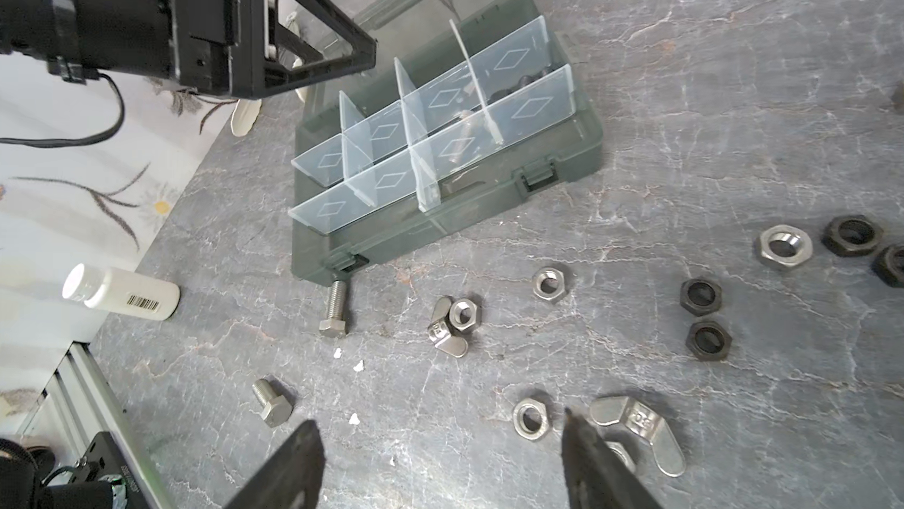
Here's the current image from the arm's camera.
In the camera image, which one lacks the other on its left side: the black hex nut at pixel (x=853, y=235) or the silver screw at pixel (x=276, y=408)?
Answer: The silver screw.
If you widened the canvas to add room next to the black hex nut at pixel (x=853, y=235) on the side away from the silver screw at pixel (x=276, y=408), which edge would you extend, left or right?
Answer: Right.
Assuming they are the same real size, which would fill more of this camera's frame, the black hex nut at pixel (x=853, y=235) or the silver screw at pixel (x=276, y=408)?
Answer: The black hex nut.
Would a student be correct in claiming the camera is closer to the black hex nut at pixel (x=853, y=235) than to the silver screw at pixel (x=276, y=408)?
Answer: Yes.
